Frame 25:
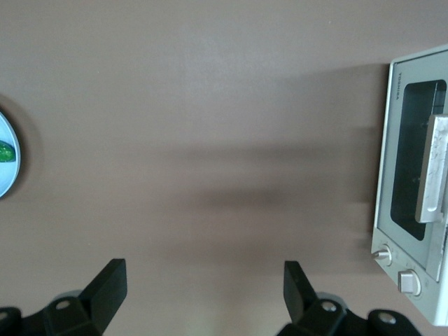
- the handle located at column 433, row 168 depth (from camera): 320 mm.
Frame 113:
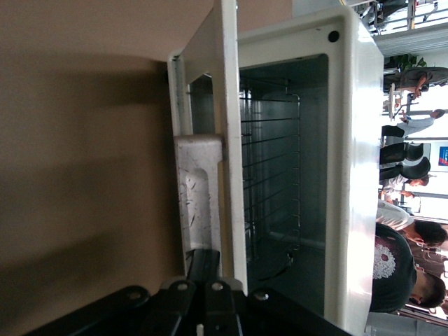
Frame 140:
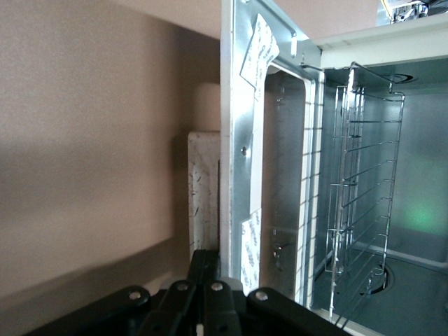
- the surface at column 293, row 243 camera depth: 275 mm.
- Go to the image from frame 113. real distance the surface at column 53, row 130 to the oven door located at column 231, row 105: 174 mm.
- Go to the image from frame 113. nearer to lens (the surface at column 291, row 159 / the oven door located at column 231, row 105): The oven door located at column 231, row 105.
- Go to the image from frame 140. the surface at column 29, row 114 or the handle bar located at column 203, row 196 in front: The surface at column 29, row 114.
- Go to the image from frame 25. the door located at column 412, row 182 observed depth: 405 mm.
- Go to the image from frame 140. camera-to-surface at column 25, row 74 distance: 116 mm.
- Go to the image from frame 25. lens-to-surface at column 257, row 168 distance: 524 mm.
